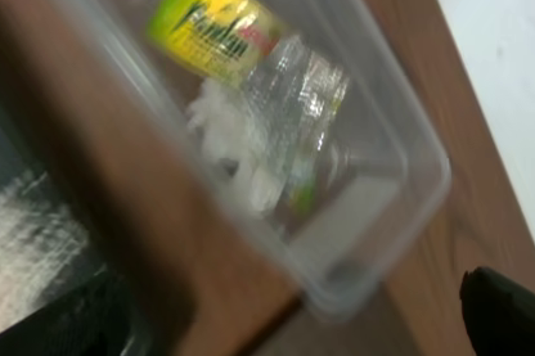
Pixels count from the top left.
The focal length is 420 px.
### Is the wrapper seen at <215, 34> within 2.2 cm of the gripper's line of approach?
No.

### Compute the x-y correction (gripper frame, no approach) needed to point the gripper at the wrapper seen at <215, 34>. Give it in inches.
Move 1.8 in left and 0.8 in up.

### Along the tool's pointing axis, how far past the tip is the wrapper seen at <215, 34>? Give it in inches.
Looks like 7.1 in.

